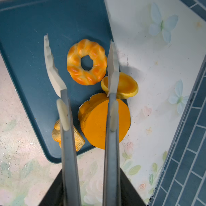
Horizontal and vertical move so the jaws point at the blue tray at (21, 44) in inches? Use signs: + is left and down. [6.2, -3.5]
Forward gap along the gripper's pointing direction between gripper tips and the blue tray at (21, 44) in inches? 9.7
